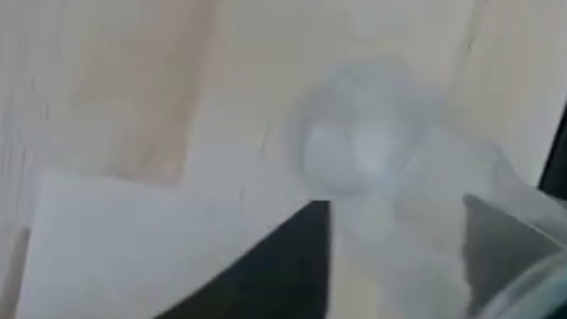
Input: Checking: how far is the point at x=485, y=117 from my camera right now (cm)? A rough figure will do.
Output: 21 cm.
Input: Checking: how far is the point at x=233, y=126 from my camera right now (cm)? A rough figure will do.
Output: 20 cm.
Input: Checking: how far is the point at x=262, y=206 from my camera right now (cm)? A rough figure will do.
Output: 21 cm.
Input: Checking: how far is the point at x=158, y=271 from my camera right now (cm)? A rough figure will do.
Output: 21 cm.
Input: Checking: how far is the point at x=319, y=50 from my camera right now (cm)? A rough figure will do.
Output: 19 cm.
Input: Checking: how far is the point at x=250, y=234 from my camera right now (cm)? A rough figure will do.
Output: 21 cm.
